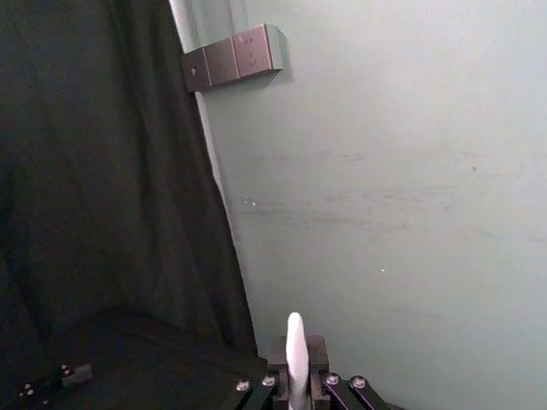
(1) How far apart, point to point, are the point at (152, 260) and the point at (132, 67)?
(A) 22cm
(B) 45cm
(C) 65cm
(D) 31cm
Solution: B
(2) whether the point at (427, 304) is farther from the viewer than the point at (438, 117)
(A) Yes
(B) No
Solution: A
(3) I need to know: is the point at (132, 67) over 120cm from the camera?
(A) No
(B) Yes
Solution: A
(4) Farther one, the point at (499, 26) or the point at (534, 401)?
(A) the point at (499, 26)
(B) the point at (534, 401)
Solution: B
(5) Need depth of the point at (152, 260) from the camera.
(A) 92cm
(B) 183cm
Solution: A
